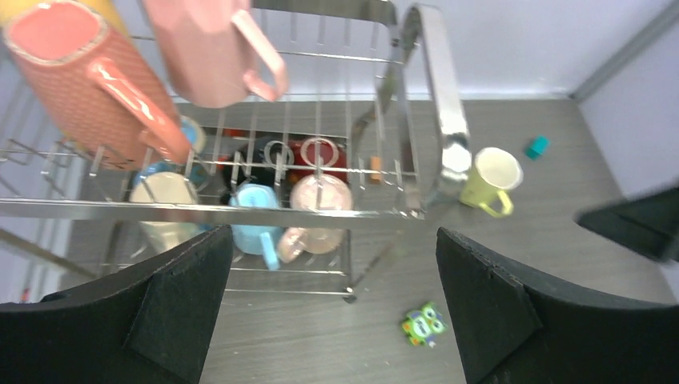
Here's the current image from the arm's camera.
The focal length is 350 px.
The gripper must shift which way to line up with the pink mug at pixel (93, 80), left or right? left
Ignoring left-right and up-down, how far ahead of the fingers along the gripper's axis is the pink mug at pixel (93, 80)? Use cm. 10.2cm
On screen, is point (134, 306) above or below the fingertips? below
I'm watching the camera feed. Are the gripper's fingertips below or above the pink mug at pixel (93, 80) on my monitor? below
